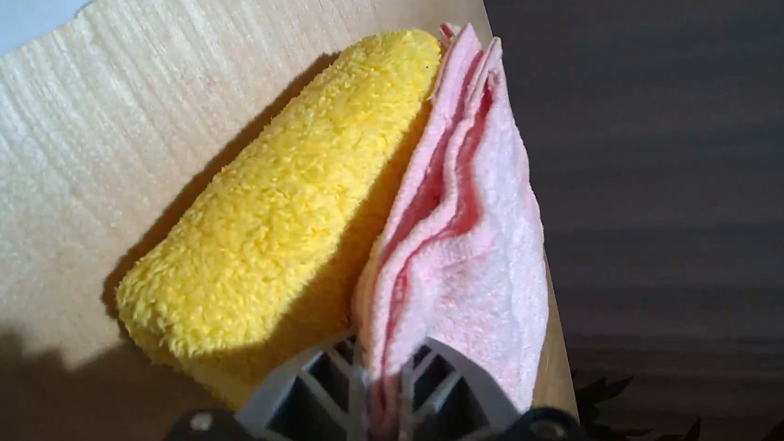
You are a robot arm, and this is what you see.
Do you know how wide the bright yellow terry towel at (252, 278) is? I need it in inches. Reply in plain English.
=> The width across the bright yellow terry towel at (252, 278) works out to 2.0 in.
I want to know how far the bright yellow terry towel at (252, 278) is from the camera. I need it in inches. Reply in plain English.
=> The bright yellow terry towel at (252, 278) lies at roughly 4.4 in from the camera.
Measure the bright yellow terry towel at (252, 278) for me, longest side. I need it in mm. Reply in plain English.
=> Taking its longest dimension, the bright yellow terry towel at (252, 278) measures about 118 mm.
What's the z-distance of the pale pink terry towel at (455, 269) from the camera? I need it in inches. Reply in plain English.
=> The range from the camera to the pale pink terry towel at (455, 269) is 5.2 in.
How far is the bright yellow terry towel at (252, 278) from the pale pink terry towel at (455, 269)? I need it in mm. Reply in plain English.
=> The bright yellow terry towel at (252, 278) and the pale pink terry towel at (455, 269) are 58 mm apart.
